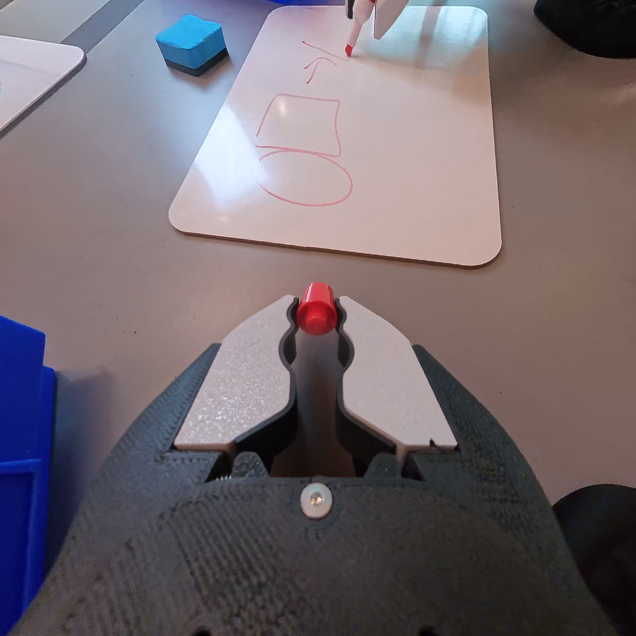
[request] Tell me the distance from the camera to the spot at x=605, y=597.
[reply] Seen from the camera, the spot at x=605, y=597 lies at a depth of 9.4 cm.
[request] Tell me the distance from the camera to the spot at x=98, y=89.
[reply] Seen from the camera, the spot at x=98, y=89 lies at a depth of 26.6 cm.
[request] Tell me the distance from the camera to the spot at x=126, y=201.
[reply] Seen from the camera, the spot at x=126, y=201 lies at a depth of 20.6 cm.
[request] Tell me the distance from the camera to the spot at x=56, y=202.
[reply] Seen from the camera, the spot at x=56, y=202 lies at a depth of 21.0 cm.
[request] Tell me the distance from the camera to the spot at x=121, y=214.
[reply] Seen from the camera, the spot at x=121, y=214 lies at a depth of 20.1 cm.
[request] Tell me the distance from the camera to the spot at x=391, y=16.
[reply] Seen from the camera, the spot at x=391, y=16 lies at a depth of 22.5 cm.
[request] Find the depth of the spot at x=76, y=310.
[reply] The spot at x=76, y=310 lies at roughly 17.2 cm from the camera.
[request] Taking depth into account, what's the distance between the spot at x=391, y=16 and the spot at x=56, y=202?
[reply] The 3D distance between the spot at x=391, y=16 and the spot at x=56, y=202 comes to 31.5 cm.
